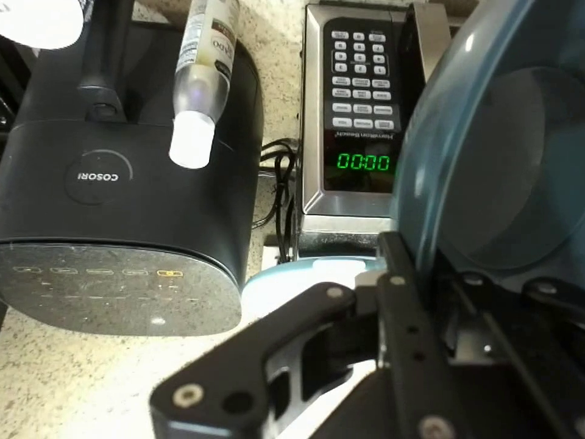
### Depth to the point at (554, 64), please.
It's about 186 mm away.

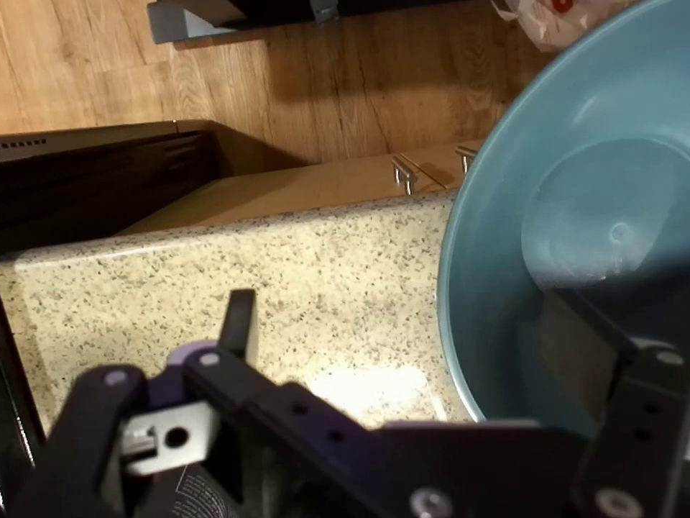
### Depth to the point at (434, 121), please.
It's about 1197 mm away.

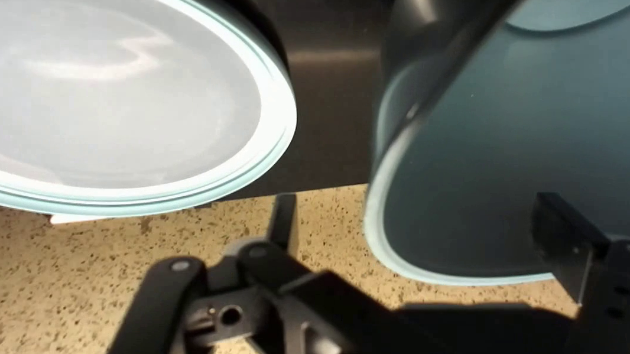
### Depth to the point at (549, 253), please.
It's about 144 mm away.

